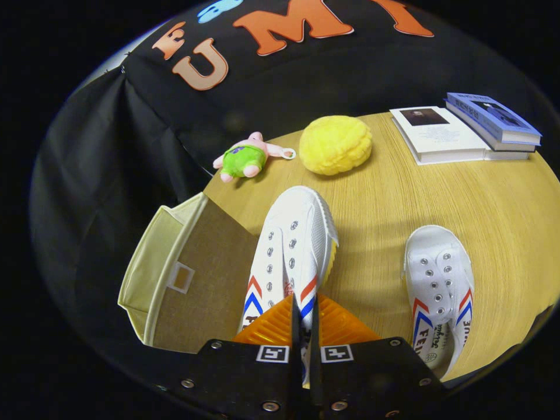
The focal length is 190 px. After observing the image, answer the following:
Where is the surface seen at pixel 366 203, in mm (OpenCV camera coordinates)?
(153, -14, 316)

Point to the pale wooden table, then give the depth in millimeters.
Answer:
(394, 193), 297 millimeters

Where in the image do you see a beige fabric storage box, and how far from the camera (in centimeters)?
(184, 275), 20.9 centimeters

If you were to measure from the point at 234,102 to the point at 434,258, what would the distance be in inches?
37.39

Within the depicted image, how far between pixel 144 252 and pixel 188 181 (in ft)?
2.904

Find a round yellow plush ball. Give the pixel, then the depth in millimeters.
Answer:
(335,144), 329 millimeters

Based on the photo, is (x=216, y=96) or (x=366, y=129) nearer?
(x=366, y=129)

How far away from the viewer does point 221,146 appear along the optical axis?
99.7cm

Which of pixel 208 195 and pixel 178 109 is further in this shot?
pixel 178 109

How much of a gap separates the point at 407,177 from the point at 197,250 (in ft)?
1.253

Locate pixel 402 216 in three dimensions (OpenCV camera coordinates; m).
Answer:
(0.193, 0.011, 0.261)

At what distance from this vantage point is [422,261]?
0.550ft

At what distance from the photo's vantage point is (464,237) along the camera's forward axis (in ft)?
0.573

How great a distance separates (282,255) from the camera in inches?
5.97

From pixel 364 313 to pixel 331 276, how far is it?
8.4 cm

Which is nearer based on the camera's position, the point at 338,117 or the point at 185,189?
the point at 338,117

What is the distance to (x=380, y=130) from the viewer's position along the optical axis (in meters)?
0.436

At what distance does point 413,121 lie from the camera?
13.53 inches

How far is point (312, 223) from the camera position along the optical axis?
0.472 feet

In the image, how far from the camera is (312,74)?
537 millimetres
